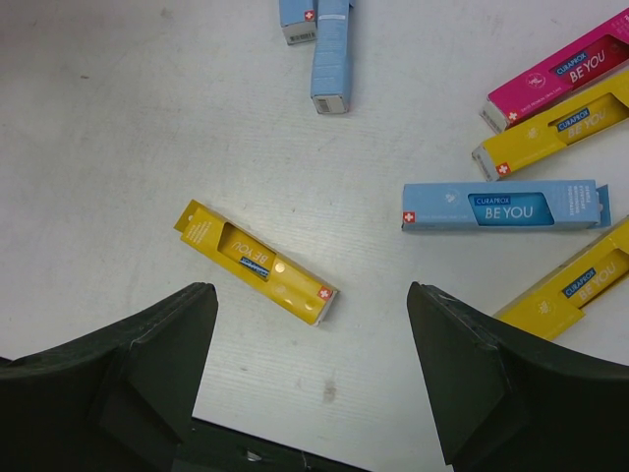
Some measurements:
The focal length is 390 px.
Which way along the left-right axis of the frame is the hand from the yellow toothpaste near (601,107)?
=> left
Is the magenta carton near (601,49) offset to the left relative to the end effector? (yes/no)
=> No.
